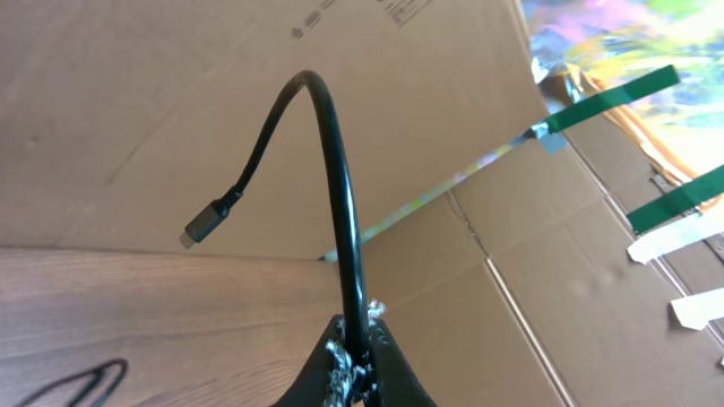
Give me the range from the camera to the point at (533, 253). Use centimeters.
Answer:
~89.3 cm.
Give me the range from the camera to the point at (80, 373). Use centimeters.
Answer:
~52.0 cm.
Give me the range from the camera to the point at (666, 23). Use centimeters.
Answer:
~82.4 cm.
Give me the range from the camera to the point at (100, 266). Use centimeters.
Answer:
~62.2 cm.
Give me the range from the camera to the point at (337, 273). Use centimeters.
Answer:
~118.4 cm.
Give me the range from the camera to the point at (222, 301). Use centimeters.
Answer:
~77.8 cm.
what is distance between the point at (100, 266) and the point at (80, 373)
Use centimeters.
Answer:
~17.6 cm.
